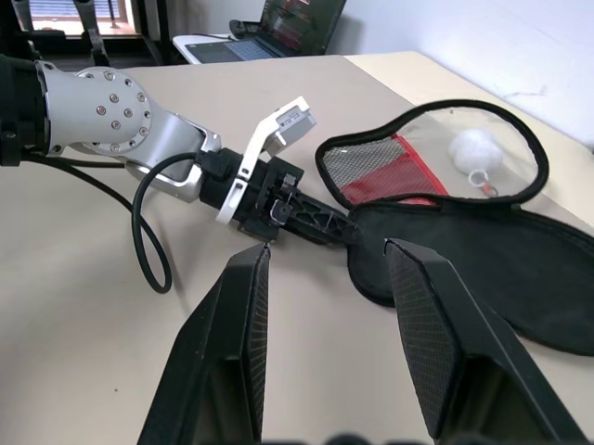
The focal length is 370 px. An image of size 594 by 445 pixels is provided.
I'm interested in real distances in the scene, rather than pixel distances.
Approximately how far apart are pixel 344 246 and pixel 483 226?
0.518 feet

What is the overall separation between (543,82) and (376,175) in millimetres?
445

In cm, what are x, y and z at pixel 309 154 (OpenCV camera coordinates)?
(1.8, -8.4, 43.8)

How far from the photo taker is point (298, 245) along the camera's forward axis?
32.3 cm

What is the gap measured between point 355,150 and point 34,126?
0.34 m

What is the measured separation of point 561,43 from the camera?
0.59m

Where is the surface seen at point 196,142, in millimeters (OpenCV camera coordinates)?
(-78, -64, 284)

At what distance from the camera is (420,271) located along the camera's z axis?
76 mm

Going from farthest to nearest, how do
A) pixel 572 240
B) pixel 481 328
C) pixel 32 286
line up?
pixel 572 240, pixel 32 286, pixel 481 328

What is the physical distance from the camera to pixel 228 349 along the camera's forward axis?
0.06 metres

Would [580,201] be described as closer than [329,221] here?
No

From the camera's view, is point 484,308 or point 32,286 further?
point 32,286

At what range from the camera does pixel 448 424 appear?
6.6cm

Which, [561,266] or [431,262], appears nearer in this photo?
[431,262]

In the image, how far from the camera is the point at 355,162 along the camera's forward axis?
0.44m

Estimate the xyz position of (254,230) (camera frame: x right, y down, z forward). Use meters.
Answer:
(-0.033, 0.006, 0.299)

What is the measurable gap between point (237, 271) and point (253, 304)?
1.1 cm

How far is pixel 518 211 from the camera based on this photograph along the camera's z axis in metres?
0.40

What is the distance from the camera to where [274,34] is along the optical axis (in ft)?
3.74

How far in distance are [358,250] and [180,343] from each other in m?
0.27

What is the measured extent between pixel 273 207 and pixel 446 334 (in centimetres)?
23.5

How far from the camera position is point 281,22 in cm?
110.4

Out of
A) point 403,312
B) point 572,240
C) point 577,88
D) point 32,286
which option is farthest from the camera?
point 577,88
